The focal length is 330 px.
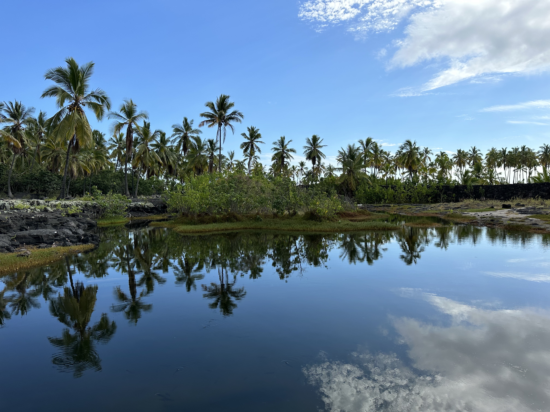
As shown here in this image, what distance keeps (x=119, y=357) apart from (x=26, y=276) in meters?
8.03

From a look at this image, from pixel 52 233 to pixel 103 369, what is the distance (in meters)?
14.5

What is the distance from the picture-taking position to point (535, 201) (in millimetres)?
36406

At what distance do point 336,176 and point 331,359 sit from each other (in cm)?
5680

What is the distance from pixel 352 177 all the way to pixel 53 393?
51.1 metres

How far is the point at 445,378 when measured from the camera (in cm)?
495

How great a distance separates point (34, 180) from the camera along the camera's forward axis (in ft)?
158

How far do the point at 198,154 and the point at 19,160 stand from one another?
25.2 m

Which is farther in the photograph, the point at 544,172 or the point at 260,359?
the point at 544,172

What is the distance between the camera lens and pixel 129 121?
40.8 metres

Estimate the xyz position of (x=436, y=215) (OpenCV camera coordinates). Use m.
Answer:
(18.85, 1.06, 38.53)

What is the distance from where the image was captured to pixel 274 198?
27.9 metres

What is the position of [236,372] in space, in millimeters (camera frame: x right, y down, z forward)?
(-605, 2612, 5164)

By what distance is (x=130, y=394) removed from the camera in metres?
4.68

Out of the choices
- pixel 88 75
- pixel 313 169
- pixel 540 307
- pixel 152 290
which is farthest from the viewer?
pixel 313 169

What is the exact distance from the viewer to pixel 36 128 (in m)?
48.4

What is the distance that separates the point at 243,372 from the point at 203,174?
1261 inches

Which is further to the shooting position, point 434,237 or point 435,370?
point 434,237

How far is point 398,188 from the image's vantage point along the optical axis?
53.6m

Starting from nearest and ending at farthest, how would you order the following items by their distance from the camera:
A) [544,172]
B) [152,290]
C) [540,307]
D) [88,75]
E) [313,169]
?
1. [540,307]
2. [152,290]
3. [88,75]
4. [544,172]
5. [313,169]

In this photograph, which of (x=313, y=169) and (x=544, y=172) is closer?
(x=544, y=172)

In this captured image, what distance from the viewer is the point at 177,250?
54.7 ft

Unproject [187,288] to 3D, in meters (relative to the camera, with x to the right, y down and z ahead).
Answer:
(-2.66, 2.50, 9.98)
